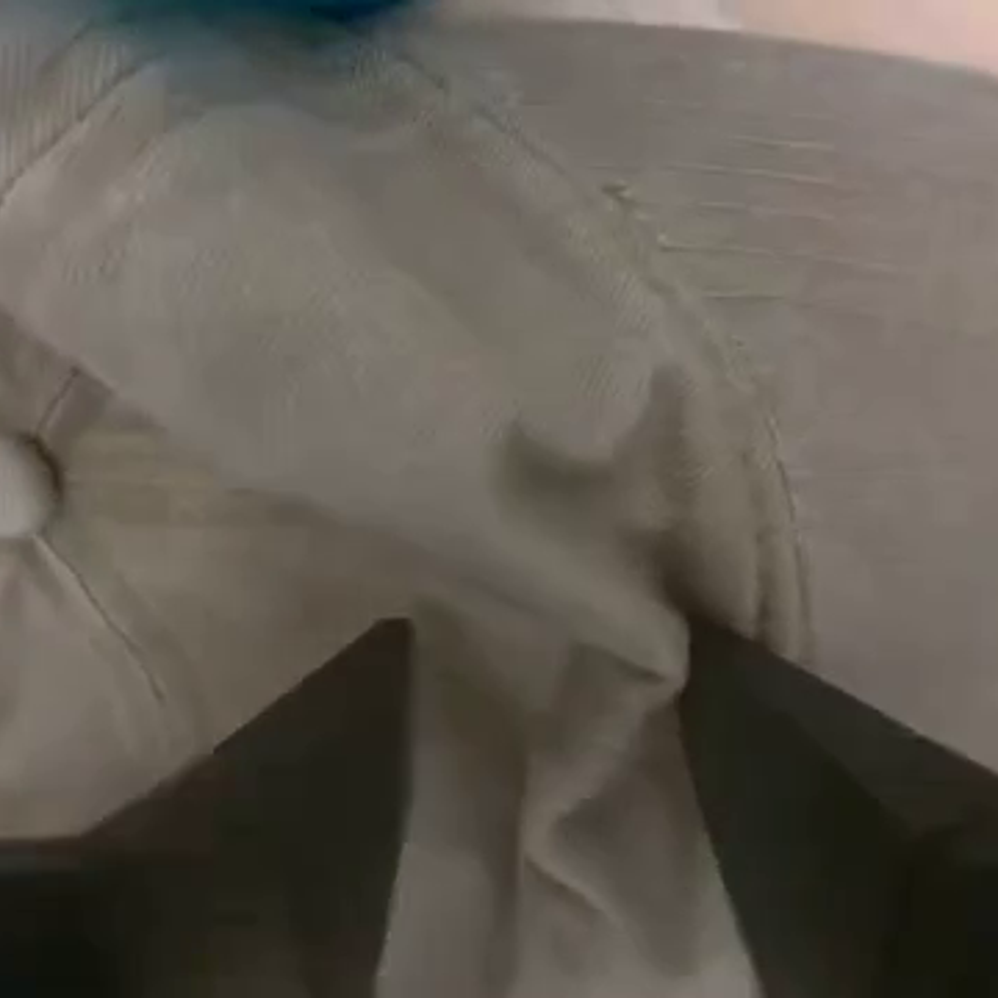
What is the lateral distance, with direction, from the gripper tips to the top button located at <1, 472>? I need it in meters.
left: 0.078
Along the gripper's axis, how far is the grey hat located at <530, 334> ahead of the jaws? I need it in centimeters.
2.0
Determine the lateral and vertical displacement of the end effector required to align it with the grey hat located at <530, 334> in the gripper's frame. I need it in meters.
left: 0.003 / up: 0.036
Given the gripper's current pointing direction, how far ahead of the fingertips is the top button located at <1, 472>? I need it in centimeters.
2.6
